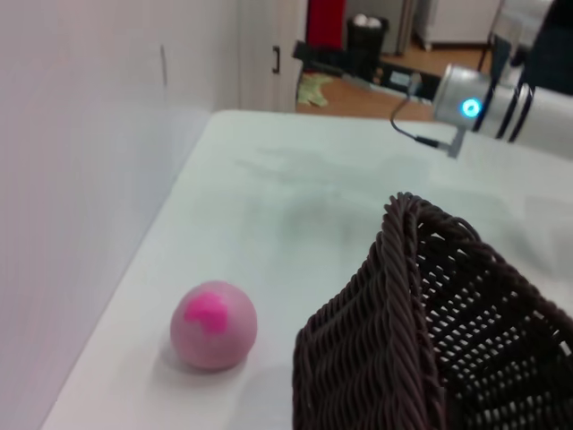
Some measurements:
**Checking: how far is the table at (295, 196) from my camera right now?**
Measured from the camera, the table at (295, 196) is 64.7 centimeters away.

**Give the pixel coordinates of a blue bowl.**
There isn't a blue bowl in this view.

